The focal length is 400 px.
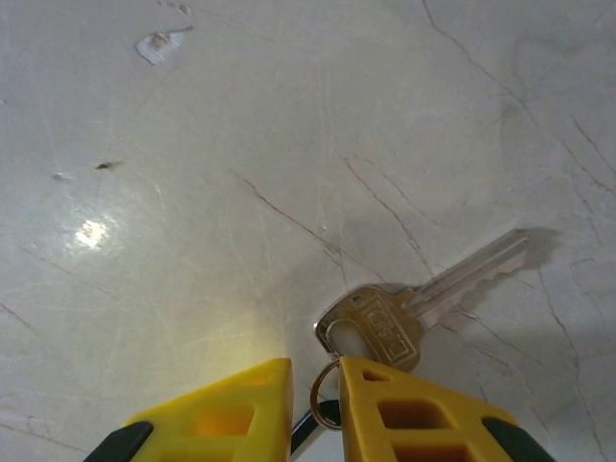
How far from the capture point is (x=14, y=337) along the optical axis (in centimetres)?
9.4

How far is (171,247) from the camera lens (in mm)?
89

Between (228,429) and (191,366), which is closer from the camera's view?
(228,429)

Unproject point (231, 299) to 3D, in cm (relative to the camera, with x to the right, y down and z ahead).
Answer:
(-1.8, 1.6, 9.2)

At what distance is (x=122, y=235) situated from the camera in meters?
0.088

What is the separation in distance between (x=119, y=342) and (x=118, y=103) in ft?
0.182

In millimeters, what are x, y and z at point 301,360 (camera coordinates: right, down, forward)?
(-2, 32, 96)

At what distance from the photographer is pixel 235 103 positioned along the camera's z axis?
3.21 inches

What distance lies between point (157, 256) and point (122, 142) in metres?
0.026

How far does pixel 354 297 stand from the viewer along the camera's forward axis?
0.300 ft

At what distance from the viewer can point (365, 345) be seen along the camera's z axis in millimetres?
92

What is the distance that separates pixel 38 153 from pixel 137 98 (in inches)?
0.98

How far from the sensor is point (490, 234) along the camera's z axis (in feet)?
0.290

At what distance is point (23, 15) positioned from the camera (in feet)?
0.254

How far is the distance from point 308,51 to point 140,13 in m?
0.034

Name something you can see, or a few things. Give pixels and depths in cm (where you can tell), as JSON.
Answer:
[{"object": "keyring", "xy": [324, 393]}, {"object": "single key", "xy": [395, 315], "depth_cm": 9.1}]

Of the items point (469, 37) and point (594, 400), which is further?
point (594, 400)
